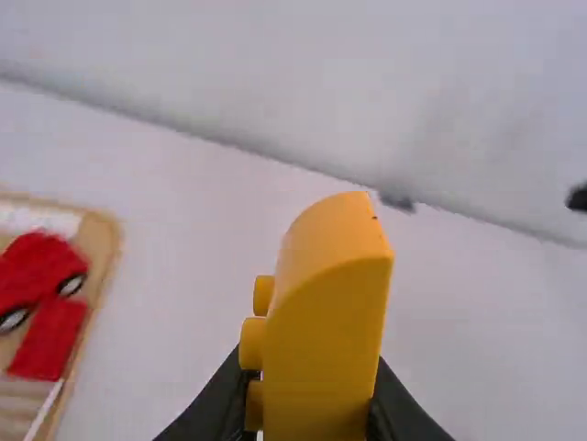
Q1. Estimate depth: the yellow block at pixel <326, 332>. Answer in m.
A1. Its depth is about 0.066 m.

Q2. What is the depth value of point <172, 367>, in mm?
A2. About 314 mm.

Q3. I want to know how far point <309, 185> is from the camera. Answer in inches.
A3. Roughly 20.8 in from the viewpoint.

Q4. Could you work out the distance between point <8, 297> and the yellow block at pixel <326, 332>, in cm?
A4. About 30.6 cm apart.

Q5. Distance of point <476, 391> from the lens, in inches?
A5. It's about 16.5 in away.

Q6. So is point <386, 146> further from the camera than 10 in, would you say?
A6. yes

